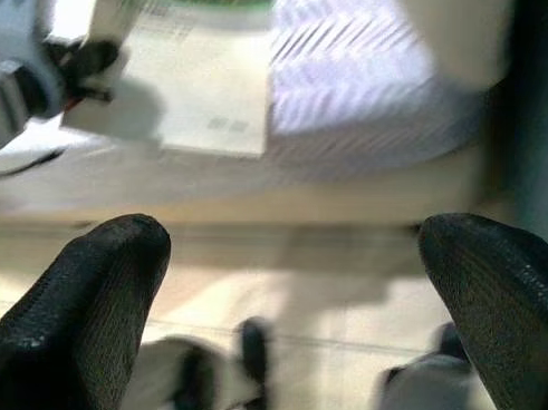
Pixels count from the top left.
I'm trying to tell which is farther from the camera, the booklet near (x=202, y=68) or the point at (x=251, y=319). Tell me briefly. The point at (x=251, y=319) is deeper.
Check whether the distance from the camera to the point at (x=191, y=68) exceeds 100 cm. no
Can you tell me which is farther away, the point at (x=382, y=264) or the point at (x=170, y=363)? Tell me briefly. Looks like the point at (x=382, y=264).
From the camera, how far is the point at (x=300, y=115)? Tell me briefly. It's about 43.5 cm away.
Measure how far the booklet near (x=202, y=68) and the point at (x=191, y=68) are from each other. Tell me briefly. Around 1.3 cm.
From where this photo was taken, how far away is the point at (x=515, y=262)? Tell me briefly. About 7.2 cm.
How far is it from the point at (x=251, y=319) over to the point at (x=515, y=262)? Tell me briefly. Around 81.8 cm.
